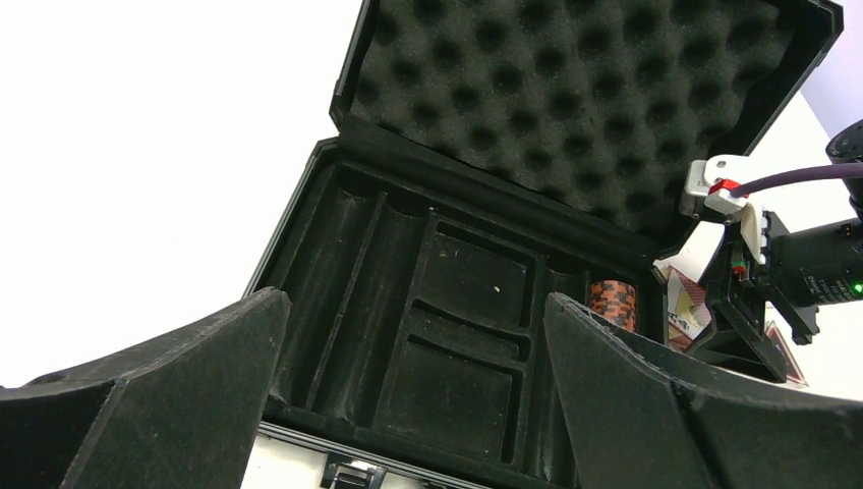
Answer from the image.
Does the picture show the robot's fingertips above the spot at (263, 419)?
Yes.
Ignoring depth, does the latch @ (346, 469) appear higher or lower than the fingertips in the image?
Lower.
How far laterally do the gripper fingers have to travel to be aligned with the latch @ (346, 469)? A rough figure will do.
0.04 m left.
